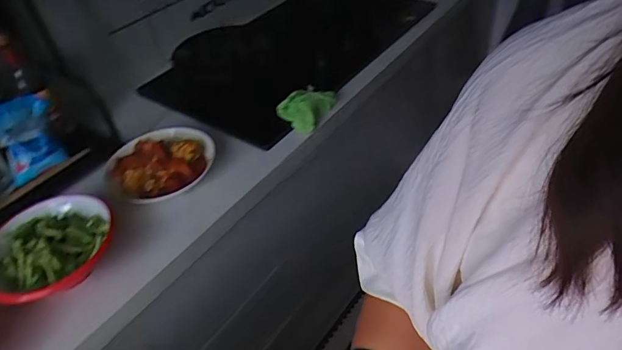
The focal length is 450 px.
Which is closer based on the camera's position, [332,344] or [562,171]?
[562,171]

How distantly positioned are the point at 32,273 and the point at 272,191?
431mm

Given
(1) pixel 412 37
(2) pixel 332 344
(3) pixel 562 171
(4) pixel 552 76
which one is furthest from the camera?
(2) pixel 332 344

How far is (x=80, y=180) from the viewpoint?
2.808ft

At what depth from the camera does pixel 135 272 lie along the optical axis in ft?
2.56

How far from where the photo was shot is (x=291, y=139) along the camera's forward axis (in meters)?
0.91

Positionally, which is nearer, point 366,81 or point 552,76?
point 552,76

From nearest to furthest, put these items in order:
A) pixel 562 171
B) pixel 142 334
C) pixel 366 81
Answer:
1. pixel 562 171
2. pixel 142 334
3. pixel 366 81

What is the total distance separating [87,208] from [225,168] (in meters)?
0.25

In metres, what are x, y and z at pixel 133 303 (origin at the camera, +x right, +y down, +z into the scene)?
(-0.279, 0.203, 0.706)

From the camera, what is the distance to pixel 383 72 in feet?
3.50

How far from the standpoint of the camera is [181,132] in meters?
0.91

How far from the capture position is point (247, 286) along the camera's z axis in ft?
3.31

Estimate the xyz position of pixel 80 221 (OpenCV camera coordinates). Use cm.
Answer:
(-38.3, 7.8, 74.5)

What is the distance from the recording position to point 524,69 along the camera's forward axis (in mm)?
232

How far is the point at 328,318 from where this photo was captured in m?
1.42

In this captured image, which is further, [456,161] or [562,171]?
[456,161]

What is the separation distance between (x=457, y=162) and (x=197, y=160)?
673mm

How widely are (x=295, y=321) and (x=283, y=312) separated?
9.3cm

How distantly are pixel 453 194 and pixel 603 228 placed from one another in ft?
0.31

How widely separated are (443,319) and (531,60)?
15.6 centimetres

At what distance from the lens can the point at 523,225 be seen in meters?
0.22

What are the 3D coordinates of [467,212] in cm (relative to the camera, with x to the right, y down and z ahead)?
(8.7, 2.1, 25.0)
